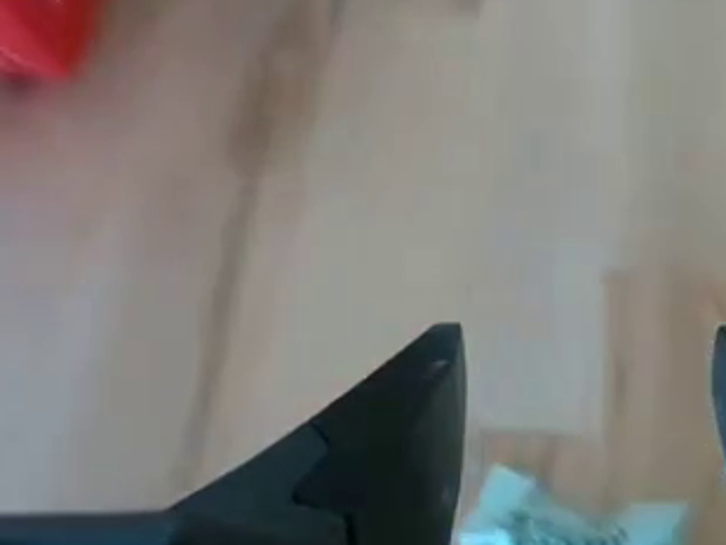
closest between the spot at <609, 337> and the spot at <442, 92>: The spot at <609, 337>.
camera range to the spot at <116, 421>: 20.0 cm.
the spot at <649, 179> depth: 21.1 cm.
distance from camera to the spot at <703, 27>: 22.8 cm.
the spot at <593, 132> depth from viewpoint: 21.8 cm.
measured distance the spot at <116, 421> to the spot at <649, 179>: 15.4 cm.
